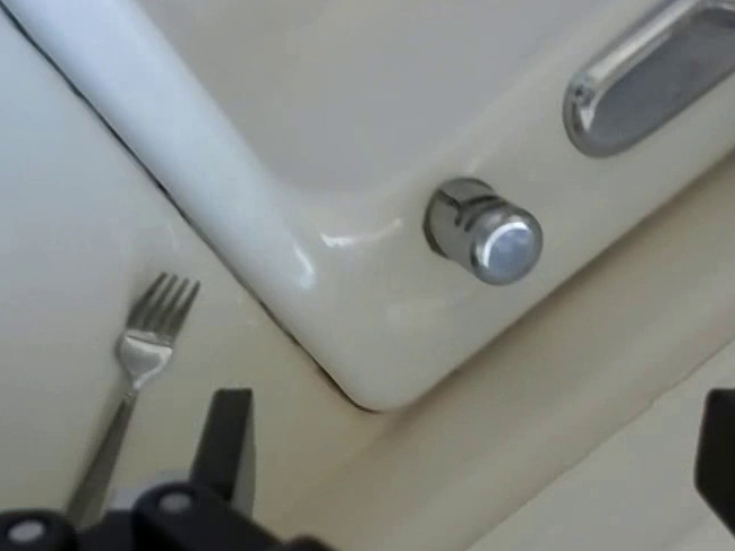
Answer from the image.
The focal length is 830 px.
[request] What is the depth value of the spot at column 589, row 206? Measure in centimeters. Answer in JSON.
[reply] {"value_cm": 48.0}
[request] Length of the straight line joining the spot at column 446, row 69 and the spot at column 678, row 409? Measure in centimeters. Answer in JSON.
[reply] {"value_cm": 21.2}
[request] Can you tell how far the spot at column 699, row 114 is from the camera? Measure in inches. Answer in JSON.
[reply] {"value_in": 19.0}
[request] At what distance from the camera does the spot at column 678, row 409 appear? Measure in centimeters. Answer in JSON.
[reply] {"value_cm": 43.8}
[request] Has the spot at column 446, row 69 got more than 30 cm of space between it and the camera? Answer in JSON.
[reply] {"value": true}
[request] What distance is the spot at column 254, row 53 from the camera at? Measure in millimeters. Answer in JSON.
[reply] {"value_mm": 389}
